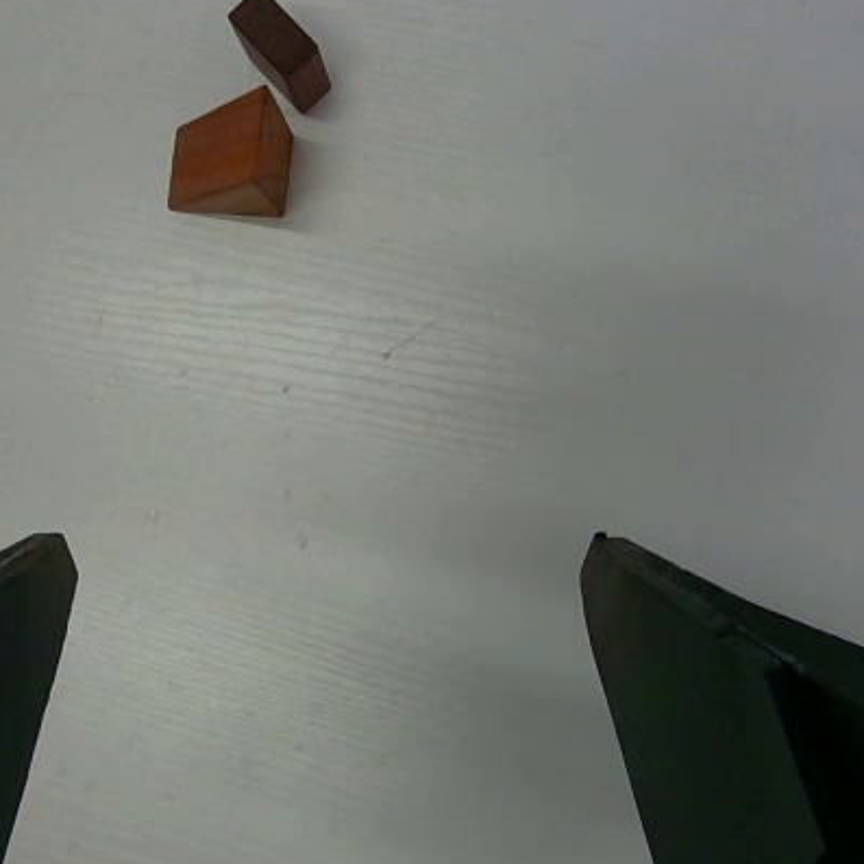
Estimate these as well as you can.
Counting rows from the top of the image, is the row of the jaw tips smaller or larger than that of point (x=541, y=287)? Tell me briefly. The row number is larger for the jaw tips.
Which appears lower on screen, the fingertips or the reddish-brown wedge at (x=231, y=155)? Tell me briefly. The fingertips are lower in the shot.
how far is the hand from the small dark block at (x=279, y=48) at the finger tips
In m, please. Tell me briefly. Close to 0.180 m.
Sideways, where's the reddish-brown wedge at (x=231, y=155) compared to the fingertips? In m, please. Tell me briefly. 0.029 m to the left.
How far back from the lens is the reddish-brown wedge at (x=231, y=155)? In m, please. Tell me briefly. Roughly 0.264 m.
